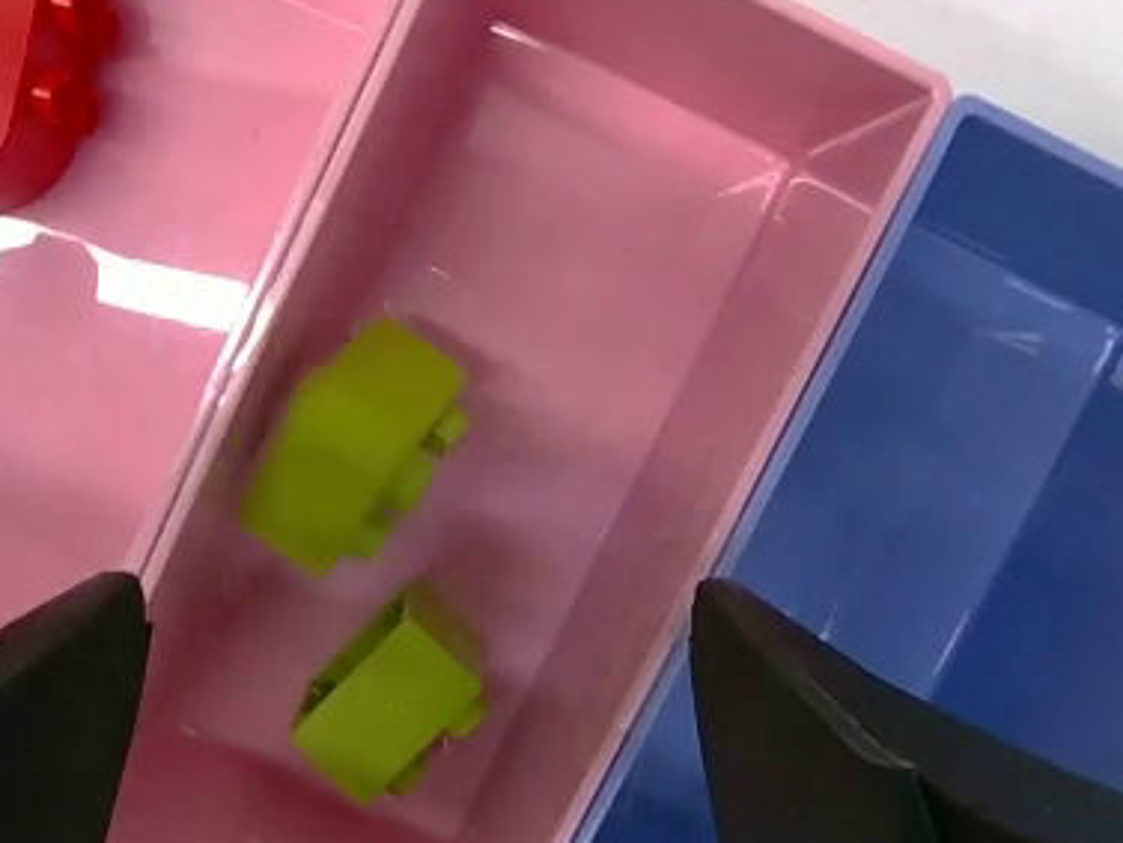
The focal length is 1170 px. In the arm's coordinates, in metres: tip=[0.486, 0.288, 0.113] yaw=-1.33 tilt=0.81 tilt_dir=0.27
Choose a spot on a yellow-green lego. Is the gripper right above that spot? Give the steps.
Yellow-green lego: at (376, 415)
Where the gripper would land: (444, 521)
Offset right in the image ≈ -0.009 m
Offset up in the image ≈ 0.022 m
Image right, in the arm's axes = (cos(yaw), sin(yaw)) = (cos(-1.33), sin(-1.33)) = (0.238, -0.971)
Image up, in the arm's axes = (-sin(yaw), cos(yaw)) = (0.971, 0.238)
Move = offset right · image right + offset up · image up = -0.009 · (0.238, -0.971) + 0.022 · (0.971, 0.238) = (0.019, 0.014) m
Target = tip + move = (0.486, 0.288) + (0.019, 0.014) = (0.505, 0.302) m
Length of the move = √(0.019² + 0.014²) = 0.024 m
Lined up (within 0.02 m)? 0.024 ≥ 0.02, so no
